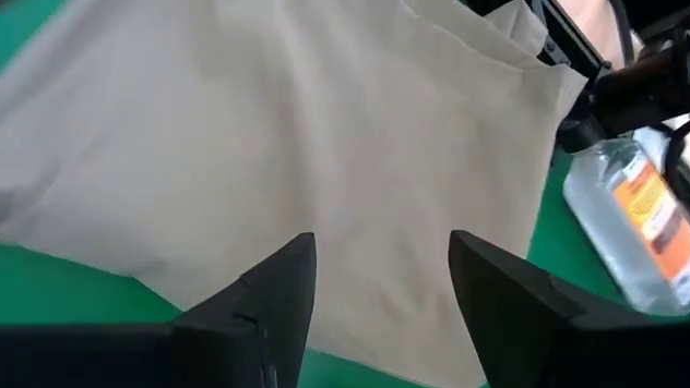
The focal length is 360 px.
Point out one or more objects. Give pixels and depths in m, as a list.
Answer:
- orange label (657, 221): 0.300 m

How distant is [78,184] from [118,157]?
0.071 feet

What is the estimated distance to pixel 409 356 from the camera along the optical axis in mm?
220

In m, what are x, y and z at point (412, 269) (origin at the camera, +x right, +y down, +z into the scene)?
(0.044, 0.049, 0.229)

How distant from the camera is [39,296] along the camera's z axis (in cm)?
16.7

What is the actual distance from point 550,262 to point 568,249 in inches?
1.09

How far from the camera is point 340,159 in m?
0.23

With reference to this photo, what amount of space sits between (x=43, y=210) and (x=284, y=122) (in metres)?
0.13

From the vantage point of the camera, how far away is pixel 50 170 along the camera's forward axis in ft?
0.54

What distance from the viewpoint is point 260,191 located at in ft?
0.67

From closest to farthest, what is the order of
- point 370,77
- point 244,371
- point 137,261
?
point 244,371
point 137,261
point 370,77

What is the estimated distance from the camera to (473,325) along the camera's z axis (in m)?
0.09

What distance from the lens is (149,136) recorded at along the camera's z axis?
0.19 m

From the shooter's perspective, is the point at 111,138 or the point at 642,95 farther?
the point at 642,95

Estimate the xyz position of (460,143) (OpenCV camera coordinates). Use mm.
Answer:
(88, -39, 268)

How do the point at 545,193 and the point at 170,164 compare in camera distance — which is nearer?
the point at 170,164

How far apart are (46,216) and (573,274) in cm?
38.7

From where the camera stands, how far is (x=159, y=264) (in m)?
0.18
